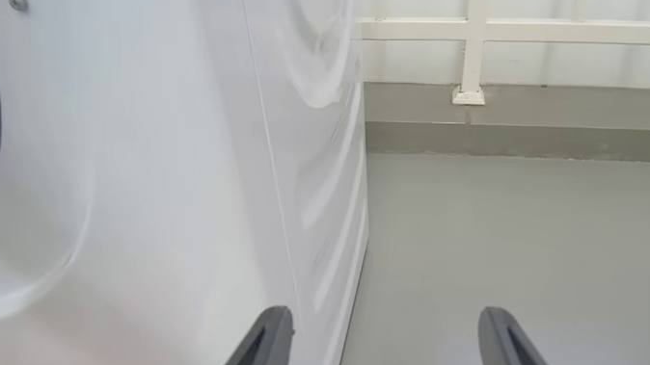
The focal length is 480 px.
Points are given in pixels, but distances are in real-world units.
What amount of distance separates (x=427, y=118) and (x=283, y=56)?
0.791 m

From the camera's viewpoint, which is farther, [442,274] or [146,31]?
[442,274]

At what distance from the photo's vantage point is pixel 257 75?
293 millimetres

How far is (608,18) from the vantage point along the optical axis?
1.080 meters

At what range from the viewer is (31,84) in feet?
0.938

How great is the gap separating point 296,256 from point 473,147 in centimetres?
79.0

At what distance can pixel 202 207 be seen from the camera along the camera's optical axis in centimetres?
27.9

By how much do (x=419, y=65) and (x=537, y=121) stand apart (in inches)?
13.28

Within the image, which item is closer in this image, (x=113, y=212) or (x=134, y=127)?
(x=134, y=127)

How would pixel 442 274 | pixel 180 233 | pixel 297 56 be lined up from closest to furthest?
pixel 180 233 < pixel 297 56 < pixel 442 274

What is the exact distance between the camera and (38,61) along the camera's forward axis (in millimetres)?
278

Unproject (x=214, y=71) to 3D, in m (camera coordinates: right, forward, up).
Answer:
(-0.052, 0.243, 0.051)

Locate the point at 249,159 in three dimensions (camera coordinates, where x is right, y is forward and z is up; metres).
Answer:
(-0.043, 0.283, 0.012)

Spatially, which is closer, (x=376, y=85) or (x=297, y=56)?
(x=297, y=56)

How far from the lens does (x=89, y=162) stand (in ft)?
0.942

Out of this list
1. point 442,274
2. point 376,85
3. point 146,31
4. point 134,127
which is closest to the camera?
point 146,31

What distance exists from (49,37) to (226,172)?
10.9 centimetres

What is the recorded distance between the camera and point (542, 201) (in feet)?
2.929

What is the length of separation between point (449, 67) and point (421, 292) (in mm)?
703

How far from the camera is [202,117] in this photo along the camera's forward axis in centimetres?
25.1

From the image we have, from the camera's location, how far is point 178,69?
0.242 metres

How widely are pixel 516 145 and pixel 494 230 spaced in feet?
0.979

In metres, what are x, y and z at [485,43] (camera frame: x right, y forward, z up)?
(0.386, 1.195, 0.330)
